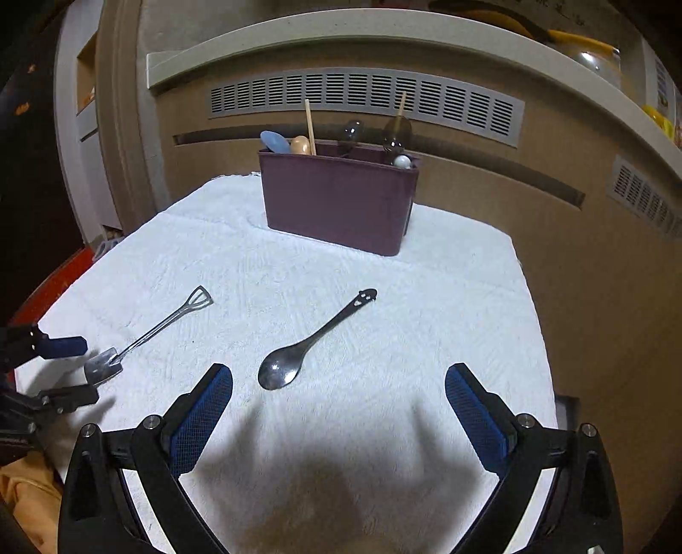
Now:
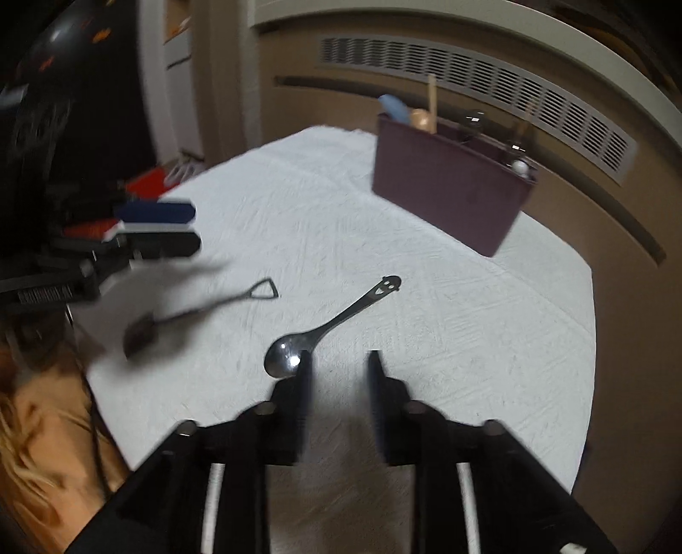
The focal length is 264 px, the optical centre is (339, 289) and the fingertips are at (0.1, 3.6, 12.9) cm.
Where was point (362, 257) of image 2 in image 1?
[264, 289]
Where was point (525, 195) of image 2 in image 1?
[410, 185]
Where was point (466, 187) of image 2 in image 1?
[353, 196]
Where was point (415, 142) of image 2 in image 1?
[296, 168]
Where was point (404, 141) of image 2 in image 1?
[286, 170]
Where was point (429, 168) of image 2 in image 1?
[310, 189]
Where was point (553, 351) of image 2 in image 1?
[483, 324]
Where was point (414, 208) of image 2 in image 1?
[309, 231]
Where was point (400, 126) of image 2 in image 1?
[280, 157]
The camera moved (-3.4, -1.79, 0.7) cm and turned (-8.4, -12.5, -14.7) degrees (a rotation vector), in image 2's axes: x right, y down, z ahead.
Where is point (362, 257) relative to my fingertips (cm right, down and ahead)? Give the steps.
In image 1: (264, 289)
Lens distortion: too large to triangulate
Depth ≈ 24.5 cm
Right of the camera = (x - centre x) · depth / focal length = (362 - 339) · 24.5 / 264 = 2.1 cm
Down from the camera = (y - centre y) · depth / focal length = (257 - 289) · 24.5 / 264 = -3.0 cm
From the fingertips = (right, down, depth) - fingertips = (2.1, -3.0, 24.5) - (0.1, 3.6, 12.9) = (2.0, -6.6, 11.6) cm
If I closed now, would that point be between the fingertips? no
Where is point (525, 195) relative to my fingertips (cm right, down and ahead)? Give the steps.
In image 1: (410, 185)
Lens distortion: too large to triangulate
Depth ≈ 19.3 cm
Right of the camera ≈ 17.7 cm
Down from the camera ≈ -9.0 cm
From the fingertips = (right, down, depth) - fingertips = (17.7, -9.0, 19.3) - (0.1, 3.6, 12.9) = (17.6, -12.6, 6.4) cm
If I closed now, would that point be between the fingertips? no
